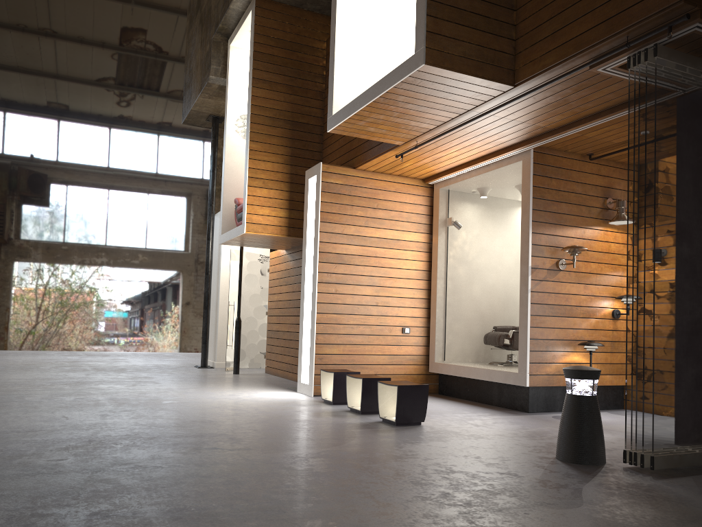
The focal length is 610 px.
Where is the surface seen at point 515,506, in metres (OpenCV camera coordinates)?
(0.88, 1.14, 3.26)

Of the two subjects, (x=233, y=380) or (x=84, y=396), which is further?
(x=233, y=380)

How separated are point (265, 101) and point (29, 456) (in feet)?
20.9

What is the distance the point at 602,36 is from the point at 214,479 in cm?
407

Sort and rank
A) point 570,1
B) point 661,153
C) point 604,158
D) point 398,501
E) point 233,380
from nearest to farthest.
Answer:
point 398,501, point 661,153, point 570,1, point 604,158, point 233,380

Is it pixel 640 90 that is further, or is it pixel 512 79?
pixel 512 79

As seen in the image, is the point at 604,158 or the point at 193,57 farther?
the point at 193,57

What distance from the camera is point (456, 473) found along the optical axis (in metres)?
3.96

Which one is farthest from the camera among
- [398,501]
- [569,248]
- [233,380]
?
[233,380]

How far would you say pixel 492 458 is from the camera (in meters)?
4.44

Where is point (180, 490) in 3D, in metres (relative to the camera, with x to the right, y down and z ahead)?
(-0.93, 1.08, 3.33)

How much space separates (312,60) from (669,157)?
634 centimetres

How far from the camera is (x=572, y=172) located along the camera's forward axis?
7.19m

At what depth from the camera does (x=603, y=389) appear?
24.7 ft

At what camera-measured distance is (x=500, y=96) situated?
5527 millimetres

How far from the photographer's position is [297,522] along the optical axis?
9.40ft

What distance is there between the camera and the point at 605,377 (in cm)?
730

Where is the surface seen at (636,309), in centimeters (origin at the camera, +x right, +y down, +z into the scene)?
(205, 11, 435)

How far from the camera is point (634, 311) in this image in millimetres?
4345

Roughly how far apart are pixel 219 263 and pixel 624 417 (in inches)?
322

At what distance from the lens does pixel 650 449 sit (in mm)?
4233

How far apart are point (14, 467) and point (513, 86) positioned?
4.78m

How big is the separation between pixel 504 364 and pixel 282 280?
4311mm
